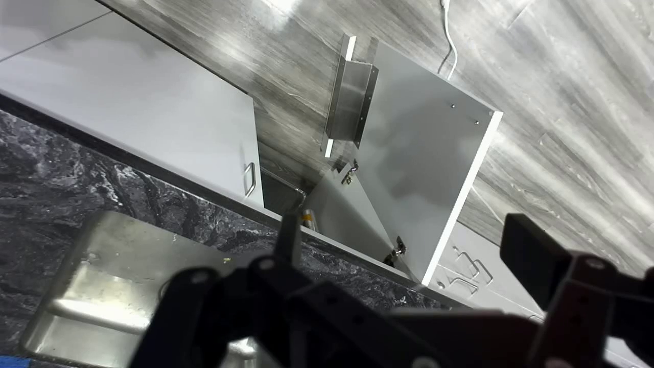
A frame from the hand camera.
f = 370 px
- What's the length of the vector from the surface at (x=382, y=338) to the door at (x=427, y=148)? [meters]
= 0.89
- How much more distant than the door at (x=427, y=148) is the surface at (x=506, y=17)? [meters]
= 0.54
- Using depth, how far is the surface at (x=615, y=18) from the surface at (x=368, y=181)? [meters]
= 1.28
